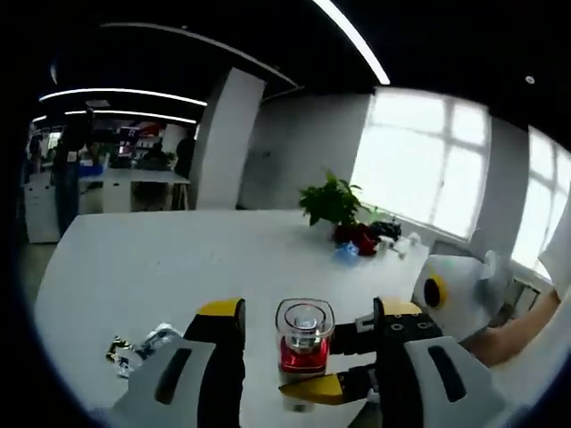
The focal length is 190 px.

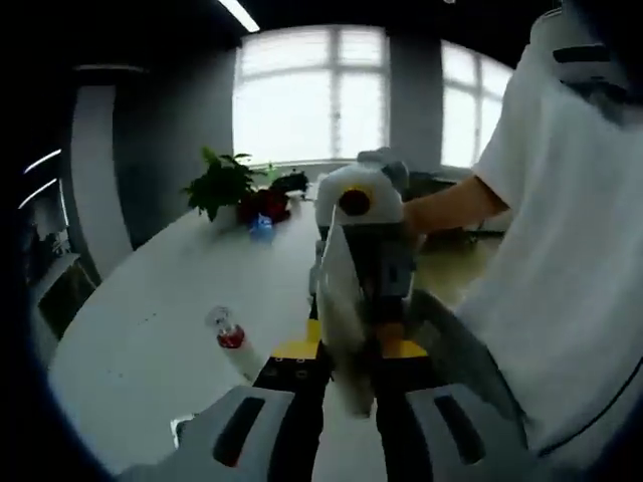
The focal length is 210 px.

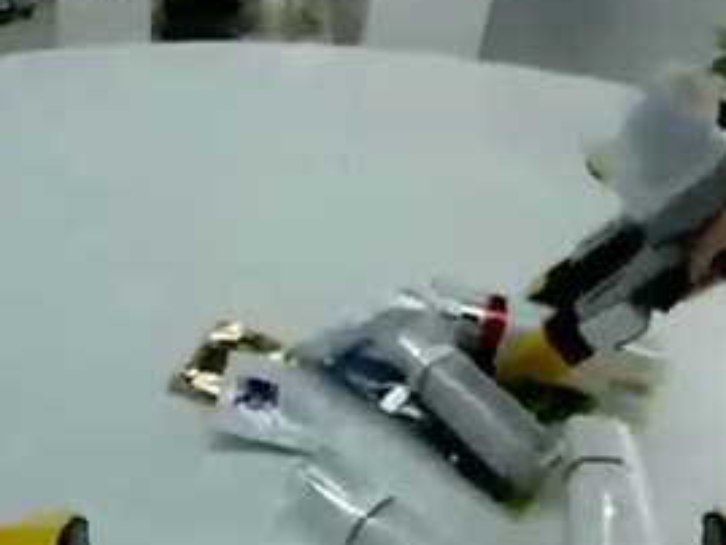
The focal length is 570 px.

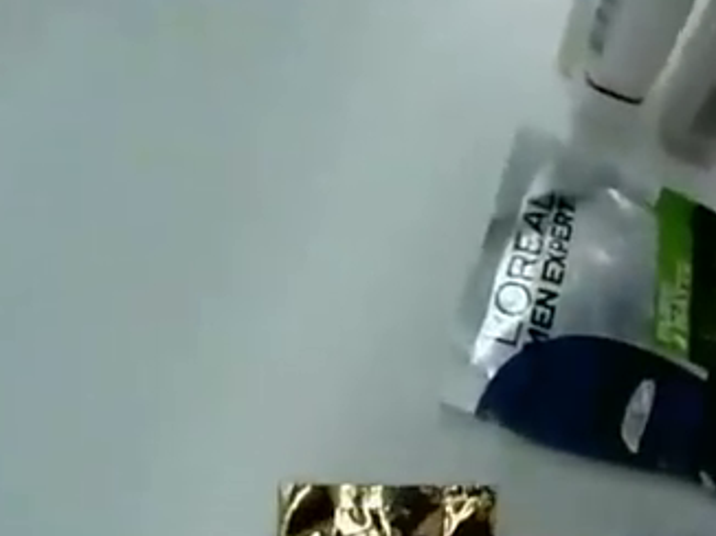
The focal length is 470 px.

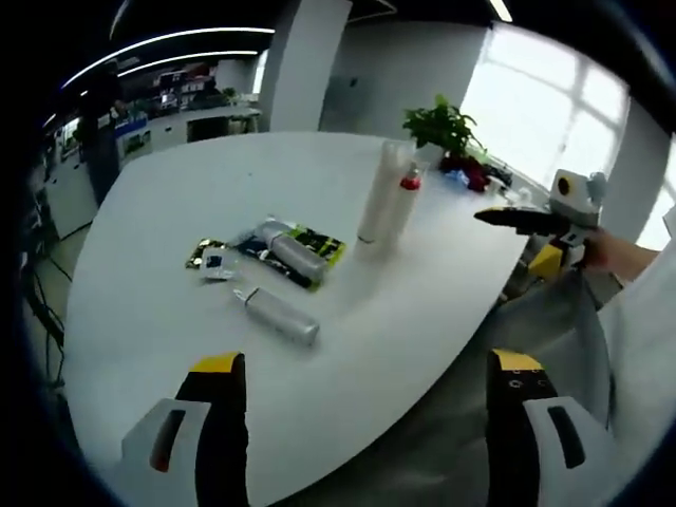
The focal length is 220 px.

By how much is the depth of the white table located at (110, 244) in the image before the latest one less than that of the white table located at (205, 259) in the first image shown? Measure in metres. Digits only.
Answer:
0.39
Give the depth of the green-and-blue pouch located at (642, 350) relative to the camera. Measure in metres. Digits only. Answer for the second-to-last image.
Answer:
0.13
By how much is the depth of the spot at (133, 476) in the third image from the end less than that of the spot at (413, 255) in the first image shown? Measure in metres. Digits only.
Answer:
0.90
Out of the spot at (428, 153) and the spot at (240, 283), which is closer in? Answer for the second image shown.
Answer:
spot at (240, 283)
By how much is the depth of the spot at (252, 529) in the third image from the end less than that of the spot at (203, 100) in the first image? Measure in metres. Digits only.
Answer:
3.24
